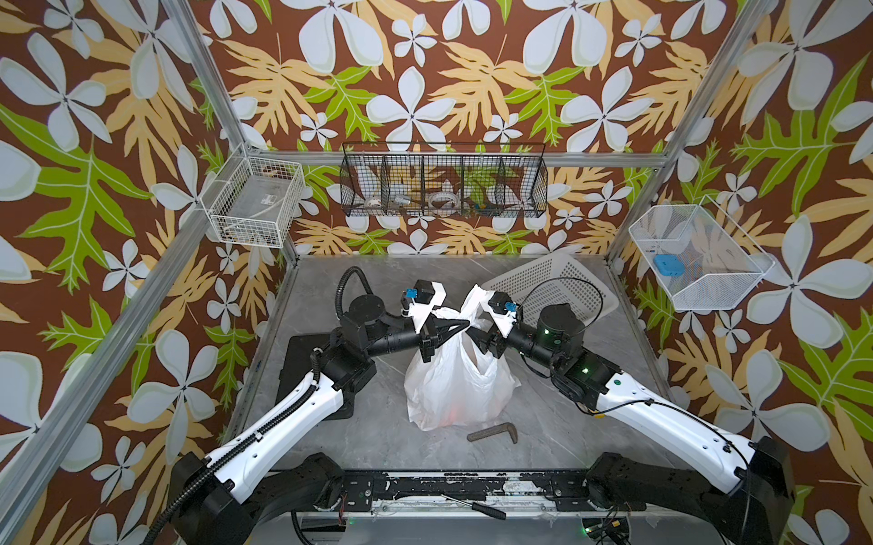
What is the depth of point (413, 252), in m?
1.26
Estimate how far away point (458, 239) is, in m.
1.22
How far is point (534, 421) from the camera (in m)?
0.86
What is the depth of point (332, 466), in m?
0.68
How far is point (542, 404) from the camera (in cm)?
88.9
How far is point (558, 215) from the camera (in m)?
1.13
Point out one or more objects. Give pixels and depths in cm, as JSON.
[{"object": "black base mounting rail", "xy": [569, 484], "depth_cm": 77.6}, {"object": "blue object in basket", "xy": [669, 265], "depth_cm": 84.1}, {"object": "black wire basket", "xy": [401, 178], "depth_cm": 100.9}]
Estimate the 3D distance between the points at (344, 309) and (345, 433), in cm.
47.0
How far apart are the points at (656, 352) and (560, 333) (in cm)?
69.6
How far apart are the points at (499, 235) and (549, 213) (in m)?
0.18
